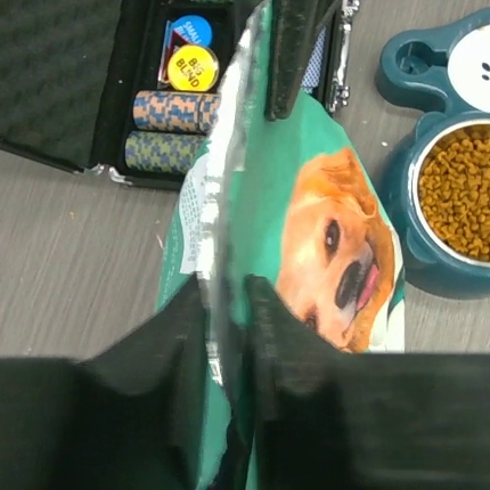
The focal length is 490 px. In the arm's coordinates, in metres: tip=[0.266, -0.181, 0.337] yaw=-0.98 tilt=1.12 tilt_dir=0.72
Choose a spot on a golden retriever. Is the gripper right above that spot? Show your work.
Golden retriever: at (336, 271)
Spot straight below the gripper: (315, 318)
Offset right in the picture ≈ 0.031 m
Offset up in the picture ≈ 0.010 m
Picture right, in the arm's axes = (cos(yaw), sin(yaw)) = (cos(-0.98), sin(-0.98)) = (0.557, -0.830)
Picture up, in the arm's axes = (-sin(yaw), cos(yaw)) = (0.830, 0.557)
Move = offset right × picture right + offset up × picture up = 0.031 × (0.557, -0.830) + 0.010 × (0.830, 0.557) = (0.026, -0.020) m
Target = tip + move = (0.266, -0.181) + (0.026, -0.020) = (0.292, -0.201) m
Length of the move = √(0.026² + (-0.020)²) = 0.033 m
Lined up (within 0.02 m)? 0.033 ≥ 0.02, so no
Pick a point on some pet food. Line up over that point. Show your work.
Pet food: at (481, 197)
Spot straight below the gripper: (315, 318)
Offset right in the picture ≈ 0.137 m
Offset up in the picture ≈ 0.090 m
Picture right, in the arm's axes = (cos(yaw), sin(yaw)) = (cos(-0.98), sin(-0.98)) = (0.557, -0.830)
Picture up, in the arm's axes = (-sin(yaw), cos(yaw)) = (0.830, 0.557)
Move = offset right × picture right + offset up × picture up = 0.137 × (0.557, -0.830) + 0.090 × (0.830, 0.557) = (0.151, -0.064) m
Target = tip + move = (0.266, -0.181) + (0.151, -0.064) = (0.417, -0.245) m
Length of the move = √(0.151² + (-0.064)²) = 0.164 m
Already lined up (within 0.02 m)? 0.164 ≥ 0.02, so no
